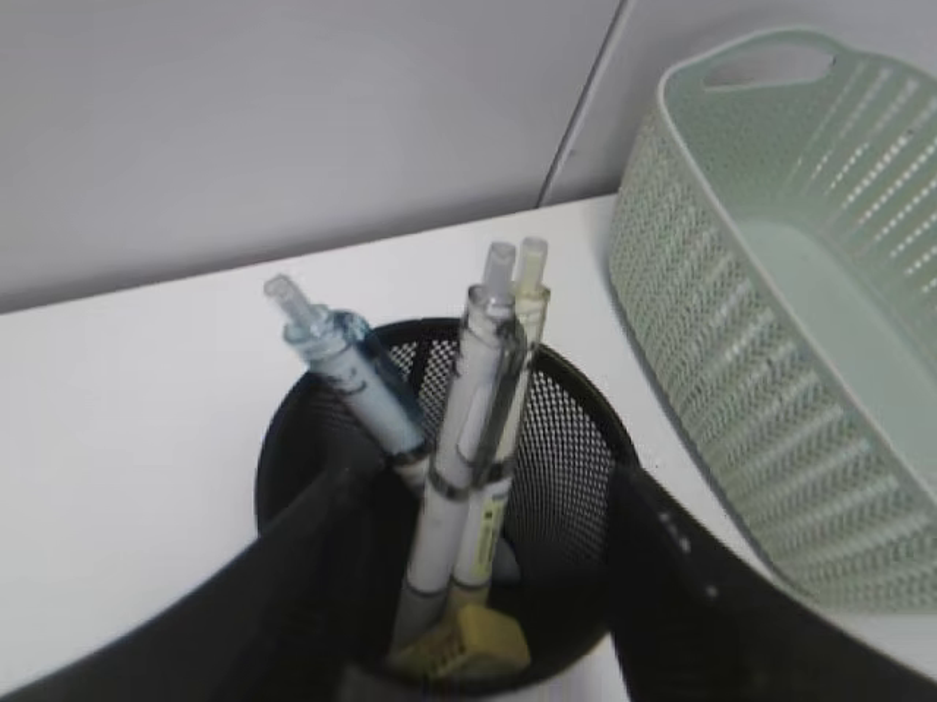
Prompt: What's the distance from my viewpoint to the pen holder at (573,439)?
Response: ~18.2 cm.

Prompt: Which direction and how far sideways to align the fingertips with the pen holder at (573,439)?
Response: 2.3 cm to the right.

